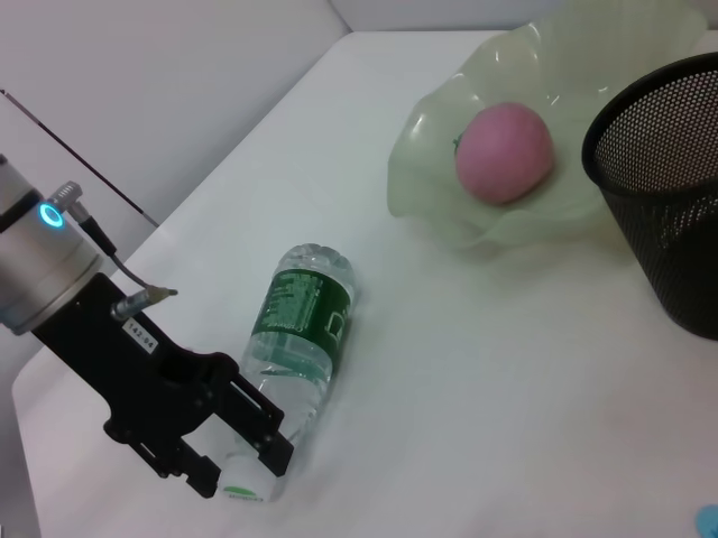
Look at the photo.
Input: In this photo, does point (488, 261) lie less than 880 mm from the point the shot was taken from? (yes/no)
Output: yes
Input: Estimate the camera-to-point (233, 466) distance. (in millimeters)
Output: 397 mm
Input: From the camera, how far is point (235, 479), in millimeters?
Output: 393 mm
